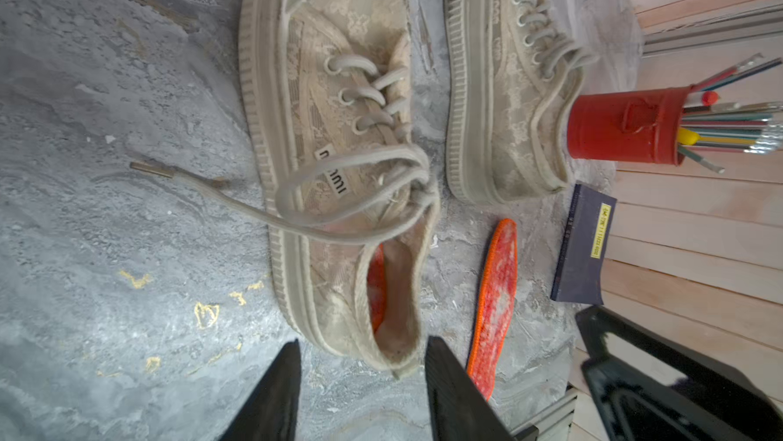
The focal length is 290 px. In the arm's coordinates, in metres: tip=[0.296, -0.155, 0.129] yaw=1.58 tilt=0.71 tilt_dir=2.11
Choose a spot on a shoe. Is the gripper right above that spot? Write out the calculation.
Shoe: at (516, 64)
Where the gripper would land: (256, 250)
Gap right in the picture ≈ 0.184 m
Gap up in the picture ≈ 0.118 m
Picture right, in the arm's axes = (cos(yaw), sin(yaw)) = (cos(1.58), sin(1.58)) = (-0.009, 1.000)
Picture up, in the arm's axes = (-sin(yaw), cos(yaw)) = (-1.000, -0.009)
Move = gap right · picture right + gap up · picture up = 0.184 · (-0.009, 1.000) + 0.118 · (-1.000, -0.009) = (-0.120, 0.183) m
Target = tip + move = (0.296, -0.155) + (-0.120, 0.183) = (0.176, 0.028) m
Distance to move = √((-0.120)² + 0.183²) = 0.219 m
Lined up (within 0.02 m)? 0.219 ≥ 0.02, so no
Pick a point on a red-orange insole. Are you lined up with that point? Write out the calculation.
Red-orange insole: at (498, 286)
Where the gripper would land: (256, 250)
Gap right in the picture ≈ 0.273 m
Gap up in the picture ≈ -0.097 m
Picture right, in the arm's axes = (cos(yaw), sin(yaw)) = (cos(1.58), sin(1.58)) = (-0.009, 1.000)
Picture up, in the arm's axes = (-sin(yaw), cos(yaw)) = (-1.000, -0.009)
Move = gap right · picture right + gap up · picture up = 0.273 · (-0.009, 1.000) + (-0.097) · (-1.000, -0.009) = (0.095, 0.274) m
Target = tip + move = (0.296, -0.155) + (0.095, 0.274) = (0.391, 0.119) m
Distance to move = √(0.095² + 0.274²) = 0.290 m
Lined up (within 0.02 m)? 0.290 ≥ 0.02, so no
